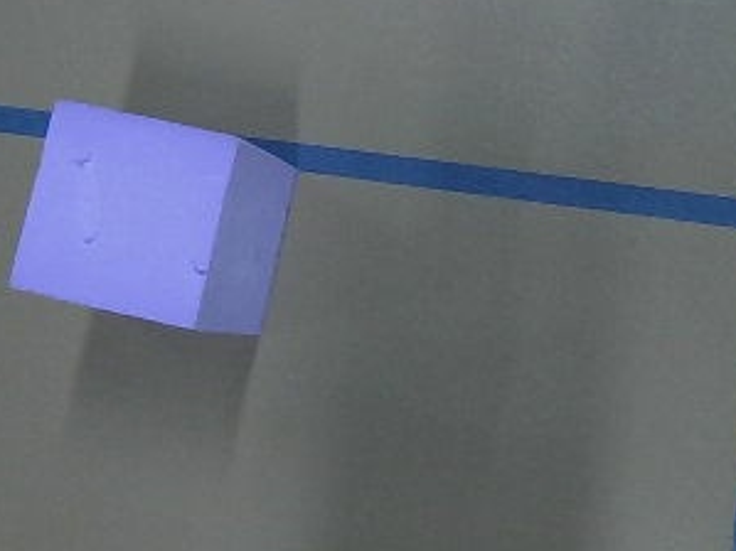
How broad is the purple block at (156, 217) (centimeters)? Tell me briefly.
The purple block at (156, 217) is roughly 8.2 cm across.
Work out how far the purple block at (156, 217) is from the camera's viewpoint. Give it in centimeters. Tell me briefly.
The purple block at (156, 217) is at a depth of 34.3 cm.
